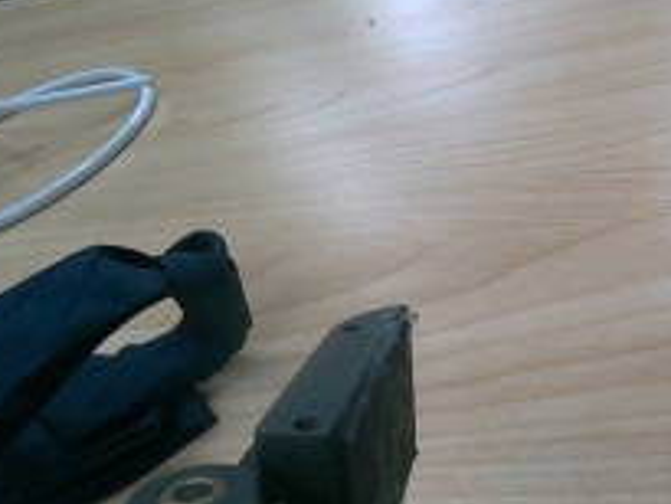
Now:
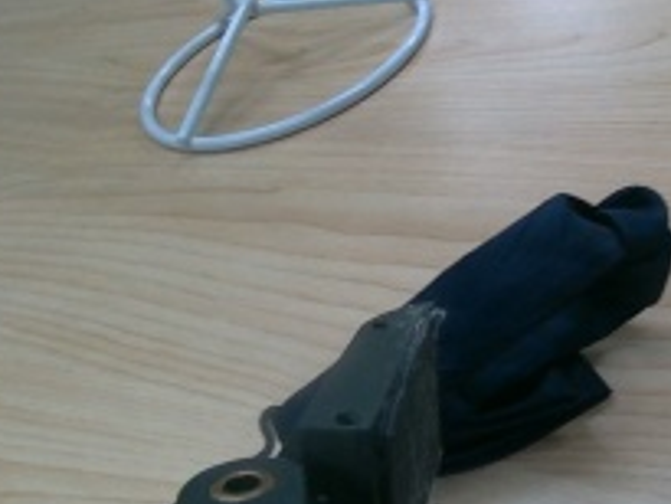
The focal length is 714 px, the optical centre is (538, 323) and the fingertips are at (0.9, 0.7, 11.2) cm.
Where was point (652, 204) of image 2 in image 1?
[215, 246]
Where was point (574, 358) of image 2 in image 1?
[185, 392]
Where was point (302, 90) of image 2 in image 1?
[24, 184]
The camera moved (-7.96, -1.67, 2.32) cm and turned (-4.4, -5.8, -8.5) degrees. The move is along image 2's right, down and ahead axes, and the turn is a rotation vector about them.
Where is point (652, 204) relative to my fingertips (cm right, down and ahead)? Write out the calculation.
Same point in image 1: (215, 246)
Lens distortion: small
With the camera's turn undone = (215, 246) rotated by (4.4, 5.8, 8.5) degrees = (313, 153)
Disparity in x = 313 − 652 = -339 px
Pixels from centre = 313 − 538 = -225 px
Depth = (focal length × move right − pixels from centre × move ahead) ÷ disparity = (714 × (-7.96) − (-225) × 2.32) ÷ (-339) = (-5683.44 − (-522)) ÷ (-339) = -5161.44 ÷ (-339) = 15.2 cm
Right of the camera = (x − centre x) × depth ÷ focal length = (652 − 538) × 15.2 ÷ 714 = 2.4 cm
Down from the camera = (y − centre y) × depth ÷ focal length = (204 − 323) × 15.2 ÷ 714 = -2.5 cm
Offset = (right, down, depth) − fingertips = (2.4, -2.5, 15.2) − (0.9, 0.7, 11.2) = (1.5, -3.2, 4.0) cm
Is that point where the fingertips would close? no
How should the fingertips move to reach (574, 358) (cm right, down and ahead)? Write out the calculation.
Same point in image 1: (185, 392)
Lens distortion: small
With the camera's turn undone = (185, 392) rotated by (4.4, 5.8, 8.5) degrees = (269, 290)
Disparity in x = 269 − 574 = -305 px
Pixels from centre = 269 − 538 = -269 px
Depth = (focal length × move right − pixels from centre × move ahead) ÷ disparity = (714 × (-7.96) − (-269) × 2.32) ÷ (-305) = (-5683.44 − (-624.08)) ÷ (-305) = -5059.36 ÷ (-305) = 16.6 cm
Right of the camera = (x − centre x) × depth ÷ focal length = (574 − 538) × 16.6 ÷ 714 = 0.8 cm
Down from the camera = (y − centre y) × depth ÷ focal length = (358 − 323) × 16.6 ÷ 714 = 0.8 cm
Offset = (right, down, depth) − fingertips = (0.8, 0.8, 16.6) − (0.9, 0.7, 11.2) = (-0.1, 0.1, 5.4) cm
Is that point where the fingertips would close? no
